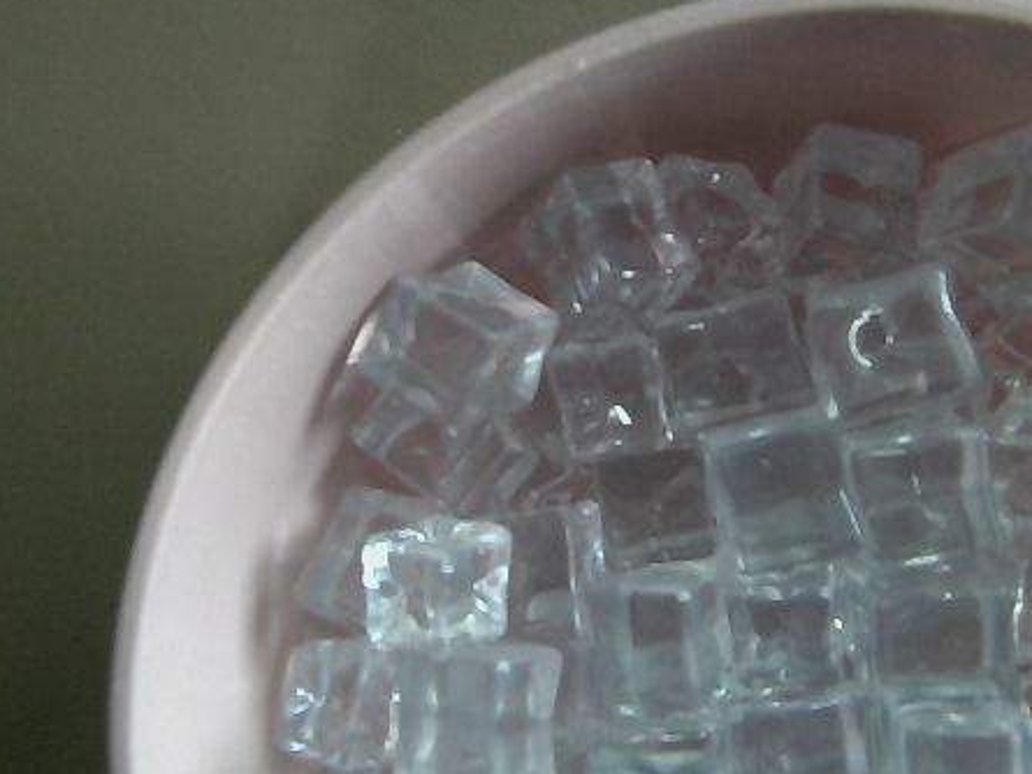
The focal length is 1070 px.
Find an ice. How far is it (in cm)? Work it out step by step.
Position in the image: (471, 754)
Edge pixels: (397, 728), (550, 728)
Apparent size = 550 − 397 = 153 px
Real size ≈ 2.6 cm
Distance from the camera = focal length × real size / apparent size = 1070 × 2.6 / 153 = 18.2 cm
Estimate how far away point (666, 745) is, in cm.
18.3
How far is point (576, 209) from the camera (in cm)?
18.3
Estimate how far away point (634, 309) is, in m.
0.18
